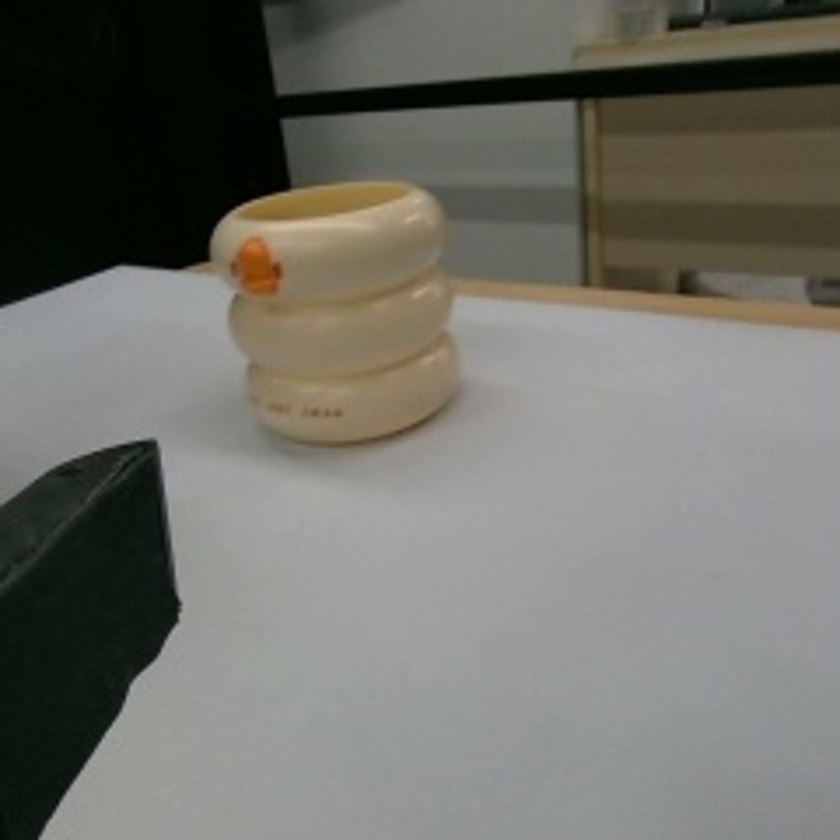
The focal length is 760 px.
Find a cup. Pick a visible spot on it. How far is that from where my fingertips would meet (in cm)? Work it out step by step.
Where the fingertips would meet: at (512, 477), depth ≈ 11.2 cm
Cup: at (337, 313), depth ≈ 31.3 cm
Ahead = object depth − fingertip depth = 31.3 − 11.2 = 20.1 cm
Right of the fingertips ≈ -5.6 cm
Down from the fingertips ≈ -5.3 cm
Straight-line distance = √(ahead² + right² + down²) = √(20.1² + (-5.6)² + (-5.3)²) = 21.5 cm
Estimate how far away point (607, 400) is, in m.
0.36
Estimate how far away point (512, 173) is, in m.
1.54
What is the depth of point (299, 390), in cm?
33.4
